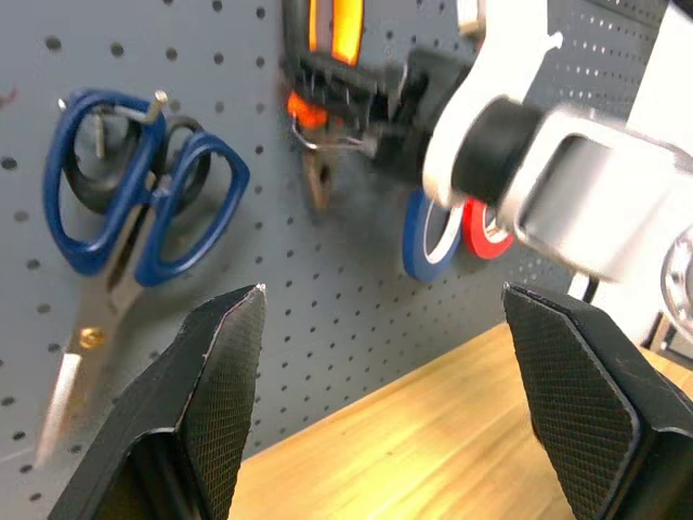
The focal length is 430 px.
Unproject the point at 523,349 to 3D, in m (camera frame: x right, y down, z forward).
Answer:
(0.040, 0.020, 0.097)

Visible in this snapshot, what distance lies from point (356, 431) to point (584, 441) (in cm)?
33.2

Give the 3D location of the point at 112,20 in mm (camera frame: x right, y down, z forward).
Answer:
(-108, -112, 194)

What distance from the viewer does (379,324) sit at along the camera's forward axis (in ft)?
1.40

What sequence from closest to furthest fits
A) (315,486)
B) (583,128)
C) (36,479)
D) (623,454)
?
(623,454), (583,128), (36,479), (315,486)

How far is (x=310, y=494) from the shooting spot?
12.69 inches

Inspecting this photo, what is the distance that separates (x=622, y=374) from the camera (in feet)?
0.21

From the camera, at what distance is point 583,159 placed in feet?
0.50

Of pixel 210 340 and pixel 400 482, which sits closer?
pixel 210 340

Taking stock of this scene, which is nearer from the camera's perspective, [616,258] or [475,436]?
[616,258]

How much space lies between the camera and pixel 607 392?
0.07 metres

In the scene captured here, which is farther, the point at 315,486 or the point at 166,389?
the point at 315,486

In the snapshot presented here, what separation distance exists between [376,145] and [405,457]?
0.890 ft

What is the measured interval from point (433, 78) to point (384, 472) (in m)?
0.30

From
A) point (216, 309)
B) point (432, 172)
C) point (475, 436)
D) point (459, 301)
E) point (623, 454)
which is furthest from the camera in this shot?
point (459, 301)

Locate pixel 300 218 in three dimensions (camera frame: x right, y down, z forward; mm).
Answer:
(-33, -32, 306)

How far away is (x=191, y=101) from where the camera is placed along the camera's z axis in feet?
0.75

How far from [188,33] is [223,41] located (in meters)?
0.02

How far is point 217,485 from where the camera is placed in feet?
0.23

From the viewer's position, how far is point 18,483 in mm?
258

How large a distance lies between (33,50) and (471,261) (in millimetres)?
428

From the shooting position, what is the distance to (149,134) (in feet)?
0.60

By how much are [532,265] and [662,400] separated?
0.58 meters
